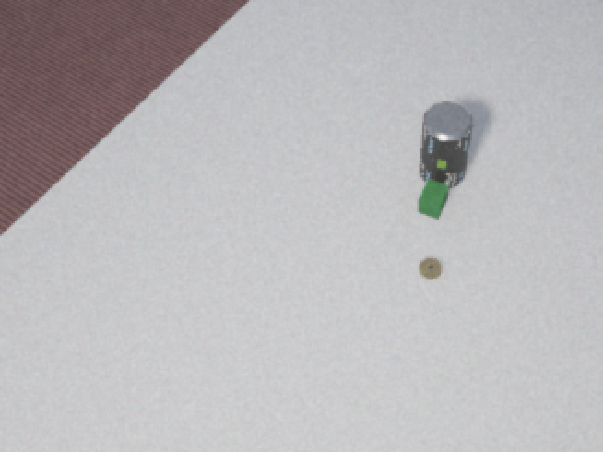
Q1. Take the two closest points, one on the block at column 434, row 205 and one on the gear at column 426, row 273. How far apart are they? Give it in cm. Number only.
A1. 6.4

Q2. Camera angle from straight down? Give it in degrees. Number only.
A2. 32

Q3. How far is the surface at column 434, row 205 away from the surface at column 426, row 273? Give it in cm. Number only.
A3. 9.5

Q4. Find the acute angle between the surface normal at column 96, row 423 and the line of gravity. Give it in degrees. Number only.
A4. 0

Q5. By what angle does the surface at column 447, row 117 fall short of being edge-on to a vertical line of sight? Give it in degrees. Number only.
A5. 90

